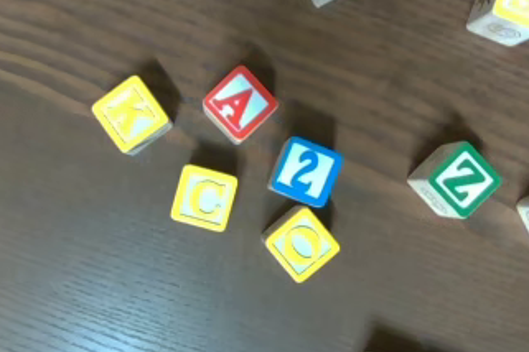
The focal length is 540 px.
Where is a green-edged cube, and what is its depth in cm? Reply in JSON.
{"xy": [457, 178], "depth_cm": 27.8}
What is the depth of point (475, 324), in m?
0.312
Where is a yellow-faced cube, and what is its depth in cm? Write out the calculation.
Pixel: (299, 240)
Endpoints: (280, 218), (321, 267)
Apparent span = sqrt((321 - 280)**2 + (267 - 218)**2) = 64 px
Physical span ~ 3.4 cm
Depth = focal length * physical span / apparent span = 540 * 3.4 / 64 = 28.7 cm
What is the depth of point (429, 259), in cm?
31.0
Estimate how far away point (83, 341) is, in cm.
31.5
